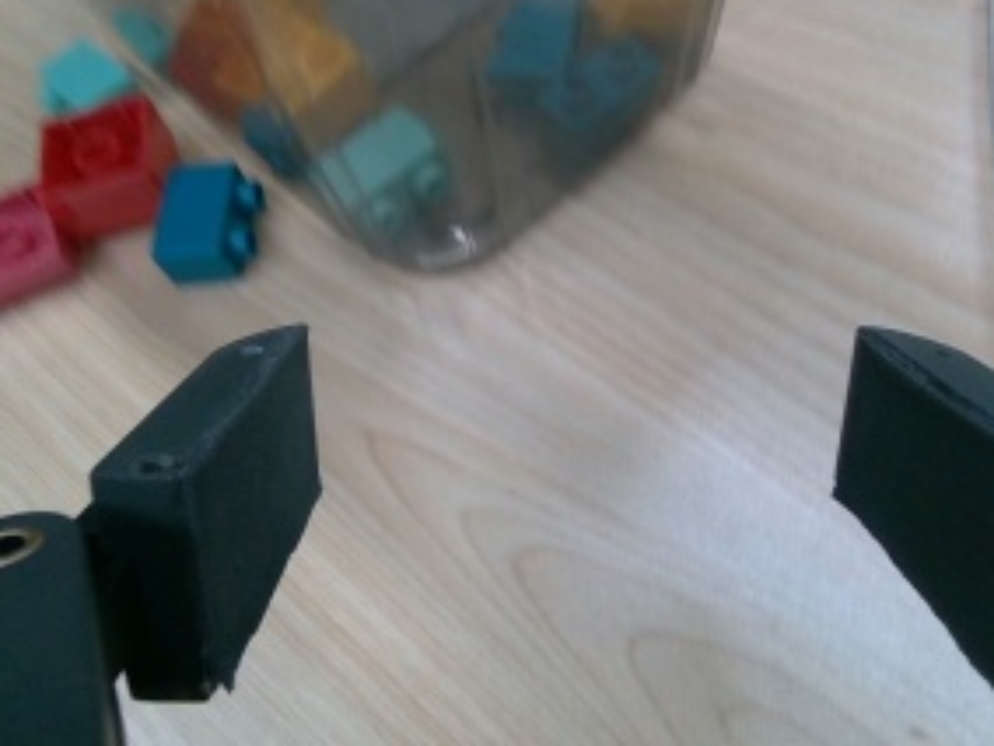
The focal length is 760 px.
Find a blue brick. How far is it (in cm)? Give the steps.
Pixel: (211, 197)
Edges: (196, 282), (221, 162)
Apparent size = √((221 − 196)² + (282 − 162)²) = 123 px
True size ≈ 3.4 cm
Depth = focal length × true size / apparent size = 760 × 3.4 / 123 = 21.0 cm
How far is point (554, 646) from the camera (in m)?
0.16
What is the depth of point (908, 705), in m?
0.14
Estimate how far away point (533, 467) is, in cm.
17.6
